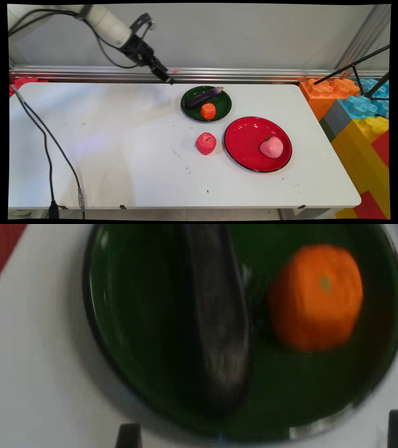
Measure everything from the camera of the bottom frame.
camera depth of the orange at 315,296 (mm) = 369
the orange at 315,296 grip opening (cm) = 6.4
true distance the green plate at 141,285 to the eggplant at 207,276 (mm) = 58
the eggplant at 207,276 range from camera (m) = 0.368
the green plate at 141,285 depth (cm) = 40.3
